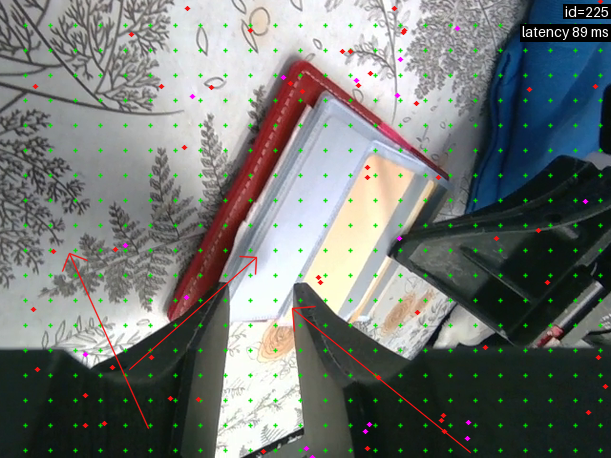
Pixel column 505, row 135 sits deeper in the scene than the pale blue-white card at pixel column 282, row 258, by 9.3cm.
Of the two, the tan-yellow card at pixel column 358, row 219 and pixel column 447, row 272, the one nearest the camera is the tan-yellow card at pixel column 358, row 219.
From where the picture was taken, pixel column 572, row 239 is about 21.7cm away.
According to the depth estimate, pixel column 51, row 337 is 12.0cm from the camera.
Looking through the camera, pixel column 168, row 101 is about 10.9cm away.
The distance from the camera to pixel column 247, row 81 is 12.4cm.
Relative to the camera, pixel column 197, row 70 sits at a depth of 11.1cm.
